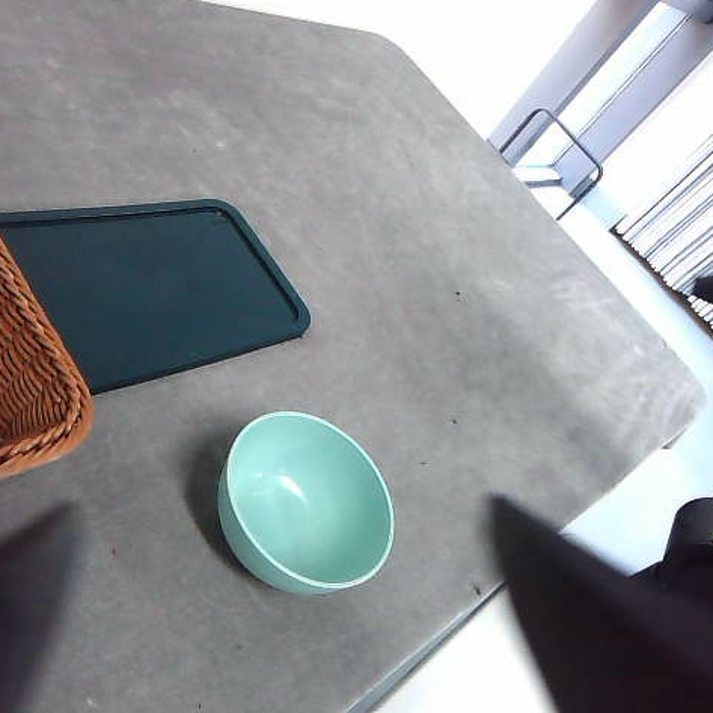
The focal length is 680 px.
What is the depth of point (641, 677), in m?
0.076
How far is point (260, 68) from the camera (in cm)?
89.4
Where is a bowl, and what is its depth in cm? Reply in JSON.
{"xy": [302, 495], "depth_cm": 49.1}
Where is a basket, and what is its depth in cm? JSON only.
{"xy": [11, 397], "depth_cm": 40.5}
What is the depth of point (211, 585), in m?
0.425
